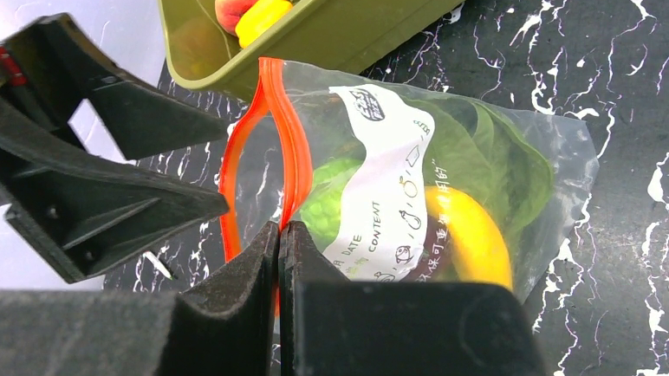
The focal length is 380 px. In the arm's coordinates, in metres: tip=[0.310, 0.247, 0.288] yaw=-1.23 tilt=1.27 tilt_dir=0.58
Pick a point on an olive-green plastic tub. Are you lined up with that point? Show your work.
Olive-green plastic tub: at (366, 9)
Going straight down, the gripper lands at: (461, 270)
Error right in the picture ~ -0.022 m
Error up in the picture ~ 0.233 m
Picture right, in the arm's axes = (cos(yaw), sin(yaw)) = (cos(-1.23), sin(-1.23)) = (0.334, -0.942)
Picture up, in the arm's axes = (-sin(yaw), cos(yaw)) = (0.942, 0.334)
Move = error right * picture right + error up * picture up = -0.022 * (0.334, -0.942) + 0.233 * (0.942, 0.334) = (0.212, 0.099) m
Target = tip + move = (0.310, 0.247) + (0.212, 0.099) = (0.522, 0.346) m
Length of the move = sqrt(0.212**2 + 0.099**2) = 0.234 m
Lined up (within 0.02 m)? 0.234 >= 0.02, so no
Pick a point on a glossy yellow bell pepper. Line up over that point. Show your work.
Glossy yellow bell pepper: at (272, 7)
Going straight down, the gripper lands at: (461, 270)
Error right in the picture ~ -0.156 m
Error up in the picture ~ 0.326 m
Picture right, in the arm's axes = (cos(yaw), sin(yaw)) = (cos(-1.23), sin(-1.23)) = (0.334, -0.942)
Picture up, in the arm's axes = (-sin(yaw), cos(yaw)) = (0.942, 0.334)
Move = error right * picture right + error up * picture up = -0.156 * (0.334, -0.942) + 0.326 * (0.942, 0.334) = (0.255, 0.256) m
Target = tip + move = (0.310, 0.247) + (0.255, 0.256) = (0.565, 0.503) m
Length of the move = sqrt(0.255**2 + 0.256**2) = 0.361 m
Lined up already (within 0.02 m)? 0.361 >= 0.02, so no
